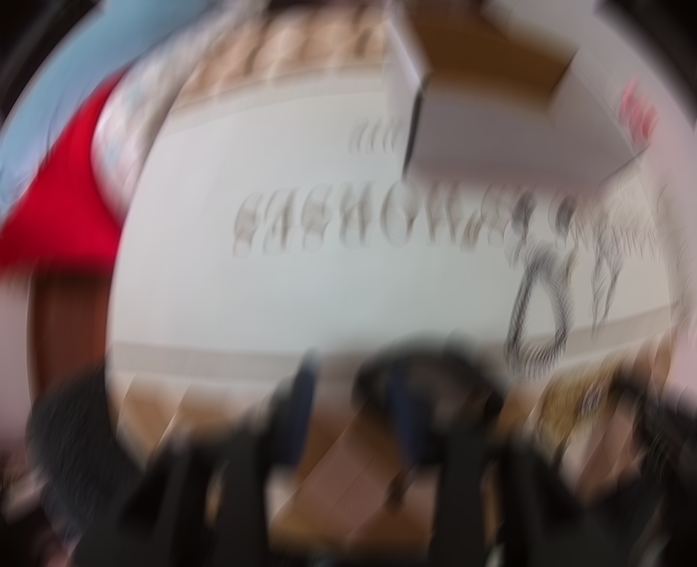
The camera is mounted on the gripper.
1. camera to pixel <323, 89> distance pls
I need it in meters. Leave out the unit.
0.176
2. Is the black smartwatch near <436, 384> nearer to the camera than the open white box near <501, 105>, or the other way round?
open white box
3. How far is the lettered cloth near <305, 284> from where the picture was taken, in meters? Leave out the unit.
0.153
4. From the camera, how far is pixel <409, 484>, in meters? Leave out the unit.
0.131
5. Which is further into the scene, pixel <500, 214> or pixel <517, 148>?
pixel <500, 214>
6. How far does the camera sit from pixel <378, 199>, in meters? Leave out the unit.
0.158
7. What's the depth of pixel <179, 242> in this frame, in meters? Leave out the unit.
0.163
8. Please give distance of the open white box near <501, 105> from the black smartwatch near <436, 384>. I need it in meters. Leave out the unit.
0.153
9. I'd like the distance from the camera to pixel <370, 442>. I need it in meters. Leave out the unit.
0.137
